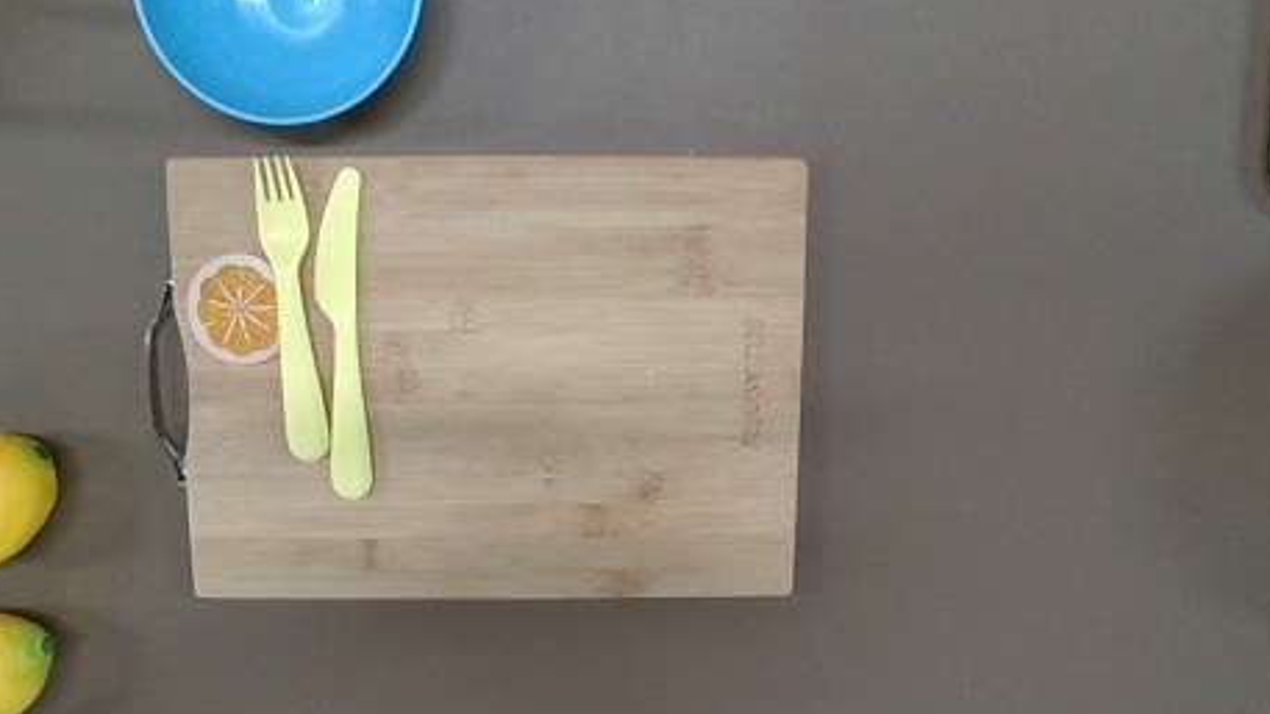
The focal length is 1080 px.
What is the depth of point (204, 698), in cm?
60.5
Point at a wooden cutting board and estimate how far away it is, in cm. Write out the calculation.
Position in the image: (582, 323)
Edge pixels: (190, 376), (798, 376)
Apparent size = 798 - 190 = 608 px
True size ~ 32.0 cm
Depth = focal length * true size / apparent size = 1080 * 32.0 / 608 = 56.8 cm
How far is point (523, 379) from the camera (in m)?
0.567
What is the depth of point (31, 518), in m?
0.551
